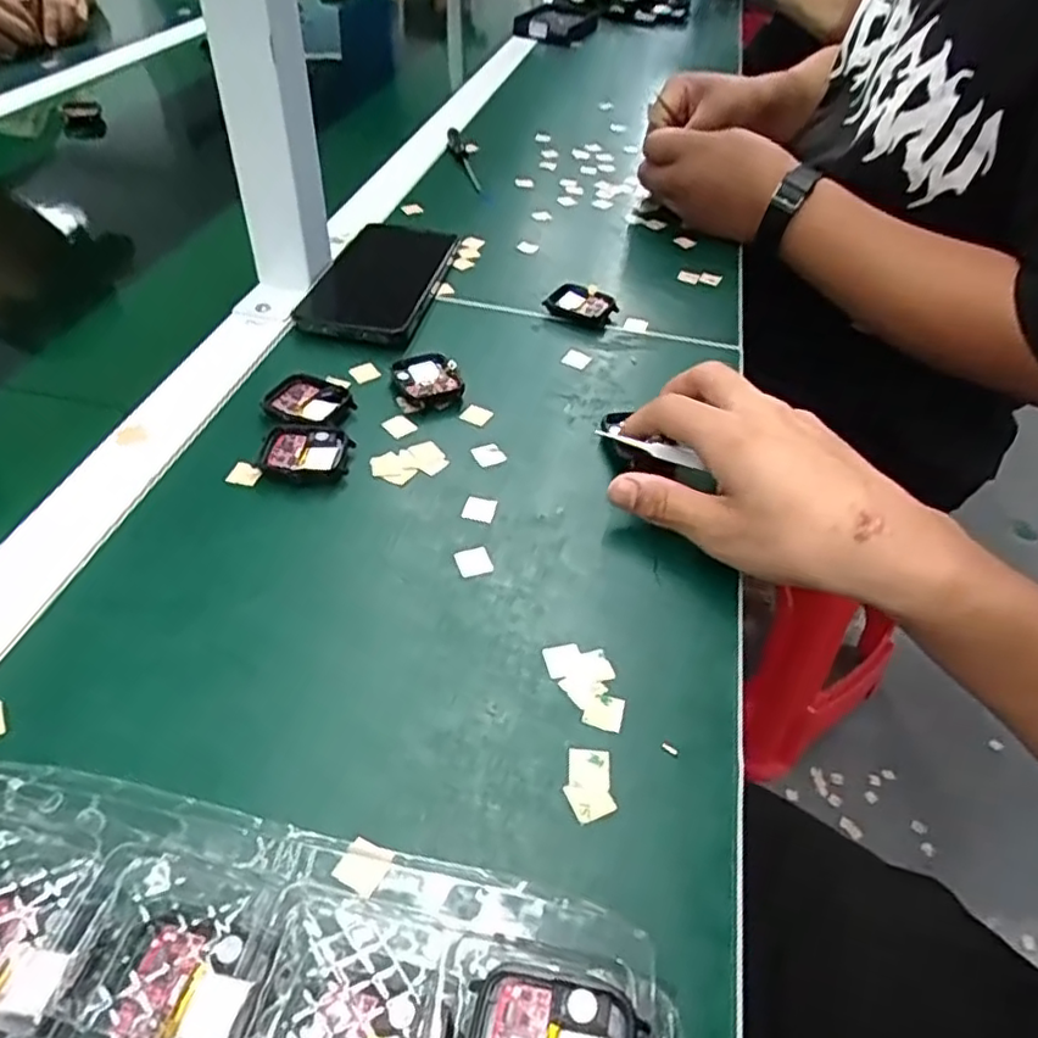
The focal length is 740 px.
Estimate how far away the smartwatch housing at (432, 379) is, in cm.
44.5
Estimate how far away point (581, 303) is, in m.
0.515
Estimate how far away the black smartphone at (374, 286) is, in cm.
52.6
